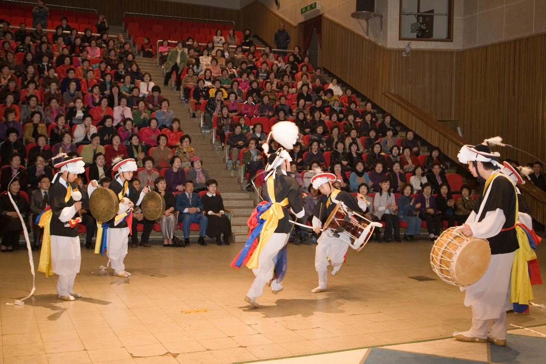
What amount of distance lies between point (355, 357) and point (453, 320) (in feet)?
5.74

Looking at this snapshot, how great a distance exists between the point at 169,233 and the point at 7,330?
5.23 meters

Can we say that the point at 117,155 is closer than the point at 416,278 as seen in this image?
No

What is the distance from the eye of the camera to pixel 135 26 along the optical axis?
1964cm

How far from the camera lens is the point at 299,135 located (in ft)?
42.8

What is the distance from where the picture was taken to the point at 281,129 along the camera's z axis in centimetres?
622

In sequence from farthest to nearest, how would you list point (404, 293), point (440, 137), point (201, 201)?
point (440, 137) → point (201, 201) → point (404, 293)

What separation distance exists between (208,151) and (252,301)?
7.74 meters

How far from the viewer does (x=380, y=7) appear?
15922 millimetres

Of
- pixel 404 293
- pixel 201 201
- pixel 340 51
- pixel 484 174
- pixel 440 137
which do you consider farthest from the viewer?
pixel 340 51

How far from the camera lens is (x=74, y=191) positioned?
6.34m

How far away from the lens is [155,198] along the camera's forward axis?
819 cm

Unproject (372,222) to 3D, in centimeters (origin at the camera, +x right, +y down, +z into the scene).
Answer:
(121, 50, 676)

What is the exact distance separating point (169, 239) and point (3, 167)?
3241 mm

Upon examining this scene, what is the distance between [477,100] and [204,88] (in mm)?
7609

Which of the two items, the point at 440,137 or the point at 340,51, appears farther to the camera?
the point at 340,51

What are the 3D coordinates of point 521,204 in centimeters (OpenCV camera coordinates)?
(282, 26, 625)

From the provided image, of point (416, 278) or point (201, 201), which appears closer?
point (416, 278)

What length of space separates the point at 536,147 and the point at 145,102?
972cm

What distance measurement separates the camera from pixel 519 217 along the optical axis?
245 inches

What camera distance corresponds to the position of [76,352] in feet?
15.1

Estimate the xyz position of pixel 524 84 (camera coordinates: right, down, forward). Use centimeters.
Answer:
(639, -247, 1398)

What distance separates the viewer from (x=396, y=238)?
11.6 meters
